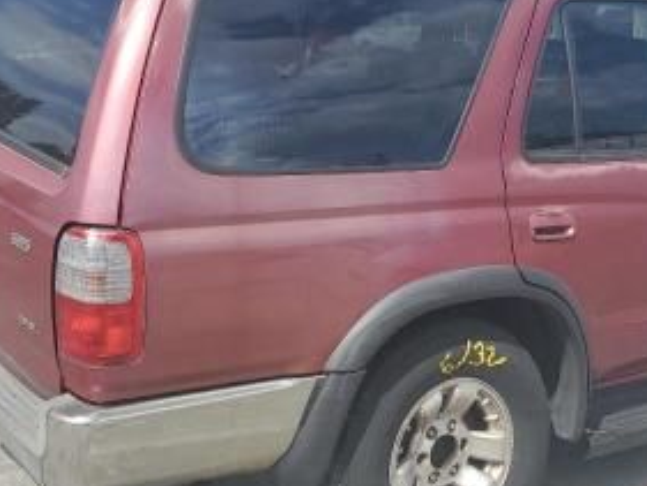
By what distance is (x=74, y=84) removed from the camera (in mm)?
3079

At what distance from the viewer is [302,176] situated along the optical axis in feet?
10.0

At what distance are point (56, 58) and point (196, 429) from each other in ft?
3.66

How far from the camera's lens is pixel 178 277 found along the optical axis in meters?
2.89

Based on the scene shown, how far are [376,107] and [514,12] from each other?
2.01 feet

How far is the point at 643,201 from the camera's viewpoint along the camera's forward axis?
371 centimetres

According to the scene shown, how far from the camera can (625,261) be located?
369 centimetres

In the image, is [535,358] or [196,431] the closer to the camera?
[196,431]

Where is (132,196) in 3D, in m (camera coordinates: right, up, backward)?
(-0.47, 0.11, -2.84)

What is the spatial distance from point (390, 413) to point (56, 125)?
1.23 m

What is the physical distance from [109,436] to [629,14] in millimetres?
2212

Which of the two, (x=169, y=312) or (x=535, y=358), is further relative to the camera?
(x=535, y=358)

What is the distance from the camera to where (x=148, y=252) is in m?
2.85

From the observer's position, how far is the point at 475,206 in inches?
131

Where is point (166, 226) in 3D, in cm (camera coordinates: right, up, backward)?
(-39, 4, -287)

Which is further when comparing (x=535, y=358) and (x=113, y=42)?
(x=535, y=358)

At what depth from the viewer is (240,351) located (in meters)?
3.01

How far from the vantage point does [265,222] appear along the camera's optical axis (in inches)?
118

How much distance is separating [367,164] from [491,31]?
0.65 m

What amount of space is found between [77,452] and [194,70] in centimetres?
100

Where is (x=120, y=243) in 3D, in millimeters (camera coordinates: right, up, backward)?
(-492, 0, -2829)
